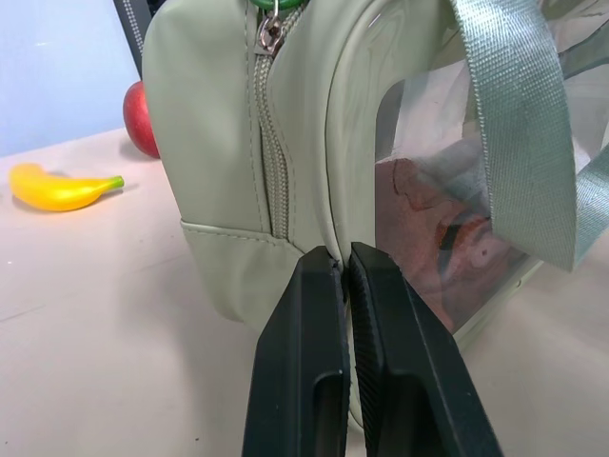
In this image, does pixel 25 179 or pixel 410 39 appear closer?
pixel 410 39

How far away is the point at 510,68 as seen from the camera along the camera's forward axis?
0.321 ft

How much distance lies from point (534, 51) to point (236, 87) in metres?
0.09

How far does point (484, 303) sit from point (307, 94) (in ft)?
0.51

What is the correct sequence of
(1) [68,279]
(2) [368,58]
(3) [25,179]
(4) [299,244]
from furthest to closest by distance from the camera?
(3) [25,179] → (1) [68,279] → (4) [299,244] → (2) [368,58]

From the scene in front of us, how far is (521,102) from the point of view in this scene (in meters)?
0.10

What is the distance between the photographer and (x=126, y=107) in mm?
413

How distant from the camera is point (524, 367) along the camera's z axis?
168 mm

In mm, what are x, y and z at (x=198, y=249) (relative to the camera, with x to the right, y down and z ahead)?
(-47, 9, 163)

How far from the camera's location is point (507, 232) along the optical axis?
0.12 metres

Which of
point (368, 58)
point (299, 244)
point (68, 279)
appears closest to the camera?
point (368, 58)

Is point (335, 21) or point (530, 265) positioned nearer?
point (335, 21)

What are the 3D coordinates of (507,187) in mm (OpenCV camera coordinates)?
(62, -13, 114)

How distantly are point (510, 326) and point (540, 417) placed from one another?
0.151ft

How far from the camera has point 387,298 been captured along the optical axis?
0.234ft

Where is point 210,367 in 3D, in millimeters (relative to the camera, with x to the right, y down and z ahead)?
(-49, 71, 189)

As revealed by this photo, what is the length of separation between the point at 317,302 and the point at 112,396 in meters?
0.17

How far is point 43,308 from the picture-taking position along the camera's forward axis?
249mm

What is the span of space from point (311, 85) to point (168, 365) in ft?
0.55

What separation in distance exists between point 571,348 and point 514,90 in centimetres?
13.7

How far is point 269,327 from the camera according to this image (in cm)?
6.9

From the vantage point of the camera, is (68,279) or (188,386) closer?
(188,386)

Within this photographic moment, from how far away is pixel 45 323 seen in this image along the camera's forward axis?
236mm
